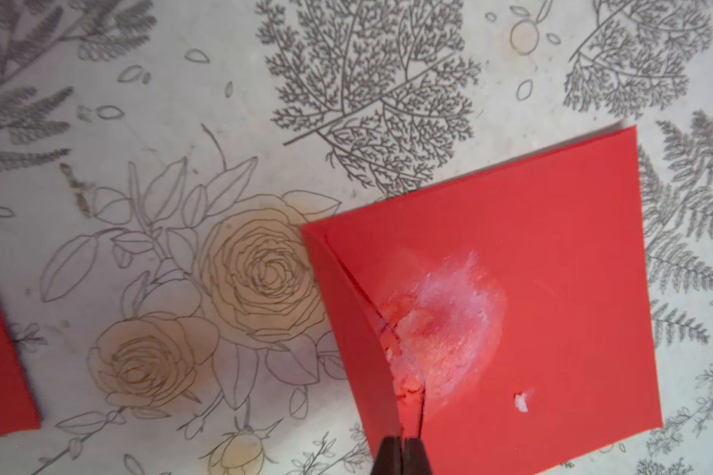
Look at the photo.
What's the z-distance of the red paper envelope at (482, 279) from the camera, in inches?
~4.8 in
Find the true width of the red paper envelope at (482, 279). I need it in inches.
~4.3 in
